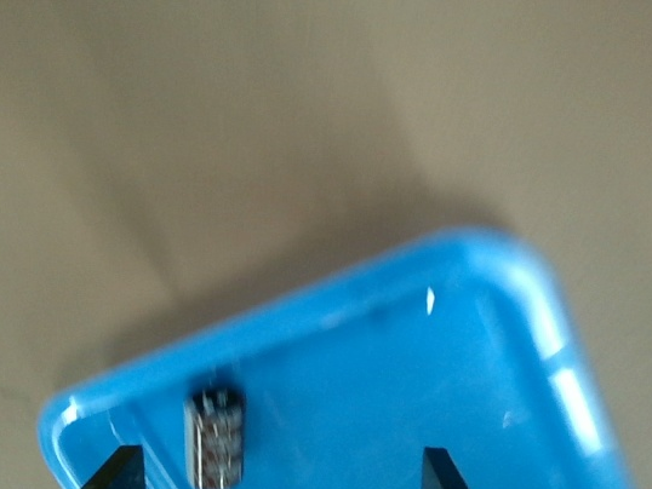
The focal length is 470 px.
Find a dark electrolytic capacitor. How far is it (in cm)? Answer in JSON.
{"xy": [216, 438], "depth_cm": 23.4}
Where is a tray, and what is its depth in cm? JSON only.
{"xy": [406, 389], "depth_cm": 22.4}
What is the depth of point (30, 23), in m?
0.206
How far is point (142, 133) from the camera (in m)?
0.213
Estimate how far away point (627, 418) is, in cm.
21.0
